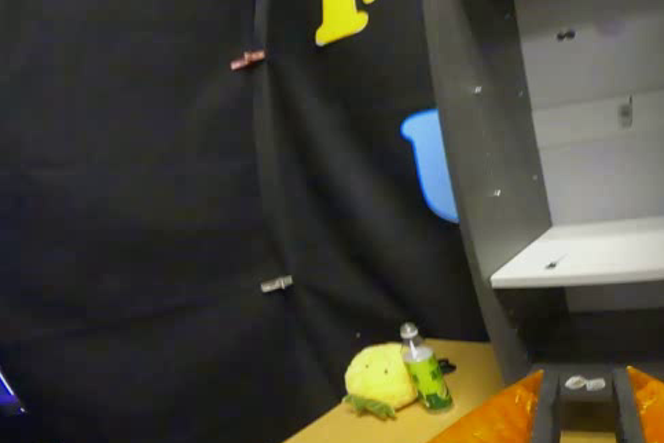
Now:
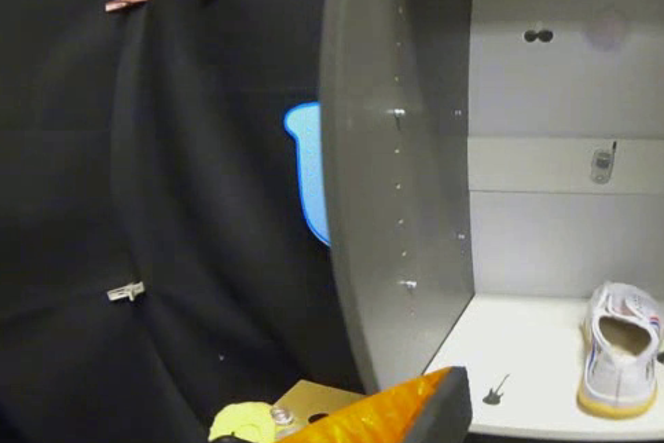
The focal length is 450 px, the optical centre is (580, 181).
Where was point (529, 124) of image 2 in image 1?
[572, 95]
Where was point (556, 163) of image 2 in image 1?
[594, 118]
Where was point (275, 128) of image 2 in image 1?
[394, 137]
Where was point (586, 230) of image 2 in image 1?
[627, 164]
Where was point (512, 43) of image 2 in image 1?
[549, 44]
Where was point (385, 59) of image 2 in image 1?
[465, 63]
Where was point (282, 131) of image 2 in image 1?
[400, 138]
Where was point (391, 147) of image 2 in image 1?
[478, 112]
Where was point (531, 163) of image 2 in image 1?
[577, 122]
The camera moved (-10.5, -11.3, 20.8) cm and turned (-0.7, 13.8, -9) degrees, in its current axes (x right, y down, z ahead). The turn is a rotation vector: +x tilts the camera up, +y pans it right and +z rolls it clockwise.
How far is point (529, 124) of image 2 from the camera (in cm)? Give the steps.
Match in image 1: (572, 95)
Lens distortion: too large to triangulate
Depth ~ 53.4 cm
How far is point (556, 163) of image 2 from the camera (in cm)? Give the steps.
Match in image 1: (594, 118)
Lens distortion: too large to triangulate
Depth ~ 54.1 cm
